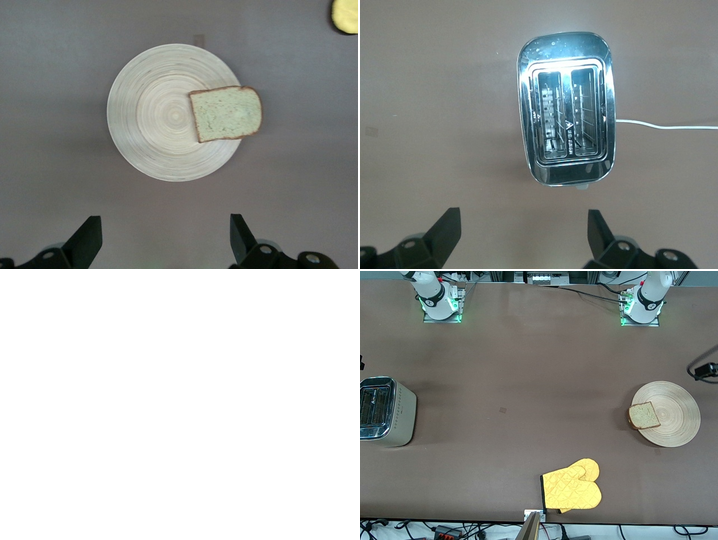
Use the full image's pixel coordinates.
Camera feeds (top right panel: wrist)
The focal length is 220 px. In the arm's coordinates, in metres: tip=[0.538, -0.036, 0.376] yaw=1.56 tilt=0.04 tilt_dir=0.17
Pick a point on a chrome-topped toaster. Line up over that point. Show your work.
Chrome-topped toaster: pixel (566, 107)
Where the gripper would land: (532, 153)
Error right in the image: about 0.057 m
Error up in the image: about 0.076 m
Image right, in the arm's axes = (cos(yaw), sin(yaw)) = (cos(1.56), sin(1.56)) = (0.011, 1.000)
Image up, in the arm's axes = (-sin(yaw), cos(yaw)) = (-1.000, 0.011)
Move = error right * image right + error up * image up = 0.057 * (0.011, 1.000) + 0.076 * (-1.000, 0.011) = (-0.075, 0.058) m
Goal = tip + move = (0.538, -0.036) + (-0.075, 0.058) = (0.463, 0.022) m
Distance to move = sqrt((-0.075)^2 + 0.058^2) = 0.095 m
Lined up before the move (within 0.02 m)? 0.095 >= 0.02, so no
